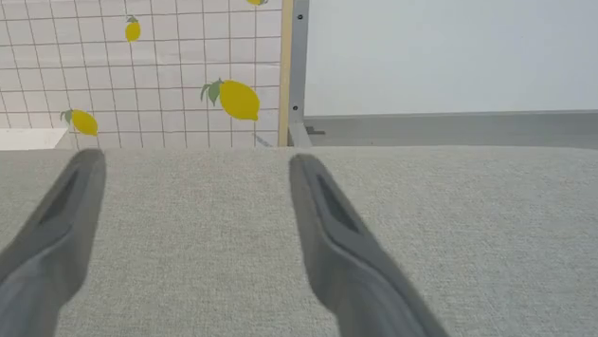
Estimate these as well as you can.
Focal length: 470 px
Work out how far pixel [355, 172] is from the camera's viewpoint. In centimetres, please. No need to be exact. Answer in JSON. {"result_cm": 43}
Work out how far pixel [302, 193] is from the camera's viewpoint. In centimetres, please. No need to be exact. Answer in JSON. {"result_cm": 10}
Work out how far pixel [488, 290] is from the camera's viewpoint. In centimetres, please. No need to be exact. Answer in JSON. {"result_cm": 31}
Work out how far pixel [235, 2] is from the camera's viewpoint. In centimetres, please. No need to be exact. Answer in JSON. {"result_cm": 84}
Work out how far pixel [572, 195] is from the camera's viewpoint. In centimetres, please. No need to be exact. Answer in JSON. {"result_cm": 42}
Work out how far pixel [514, 83] is from the camera's viewpoint. In centimetres, please. No need to be exact. Answer in JSON. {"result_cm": 119}
How much is the distance from pixel [302, 193] to pixel [572, 195]? In centimetres, please. No need to be exact. Answer in JSON. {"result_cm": 38}
